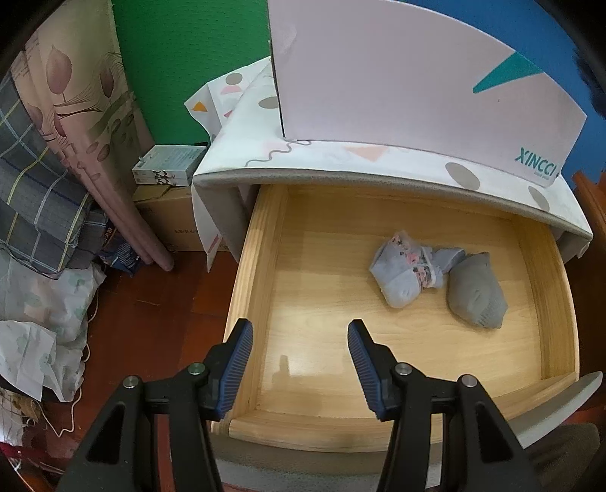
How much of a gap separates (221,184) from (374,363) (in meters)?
0.15

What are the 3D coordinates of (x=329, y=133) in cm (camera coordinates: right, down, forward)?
(2.2, -9.4, 15.4)

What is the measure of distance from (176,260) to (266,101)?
0.60 meters

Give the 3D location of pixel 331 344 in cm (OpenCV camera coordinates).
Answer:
(3.2, 8.5, 22.3)

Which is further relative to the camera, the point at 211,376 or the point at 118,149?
the point at 118,149

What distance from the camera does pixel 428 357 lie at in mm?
209

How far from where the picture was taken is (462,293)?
0.21 metres

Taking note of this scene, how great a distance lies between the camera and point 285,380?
206 millimetres

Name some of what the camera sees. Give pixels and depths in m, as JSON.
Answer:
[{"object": "cardboard box", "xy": [166, 219], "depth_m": 0.523}, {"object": "pink box", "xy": [416, 76], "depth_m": 0.099}, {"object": "wooden drawer", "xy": [257, 273], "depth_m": 0.196}]

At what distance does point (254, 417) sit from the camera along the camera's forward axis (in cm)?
14.8

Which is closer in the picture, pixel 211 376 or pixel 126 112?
pixel 211 376

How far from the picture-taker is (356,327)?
0.10 meters

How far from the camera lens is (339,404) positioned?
193mm

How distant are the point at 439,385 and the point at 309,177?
136mm

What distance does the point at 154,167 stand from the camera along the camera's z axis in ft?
1.53

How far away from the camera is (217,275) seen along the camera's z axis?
62.9 centimetres

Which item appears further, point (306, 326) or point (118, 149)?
point (118, 149)

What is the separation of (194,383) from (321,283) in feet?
0.65
